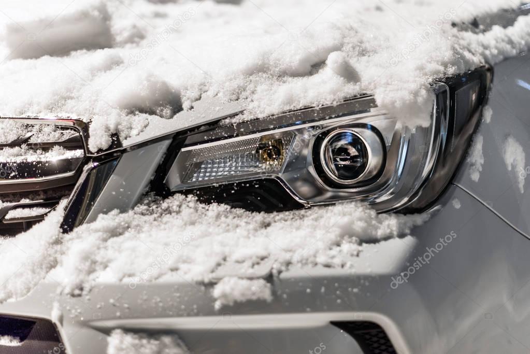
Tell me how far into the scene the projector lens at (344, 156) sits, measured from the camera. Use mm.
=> It's about 802 millimetres away.
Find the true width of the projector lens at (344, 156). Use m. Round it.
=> It measures about 0.07 metres.
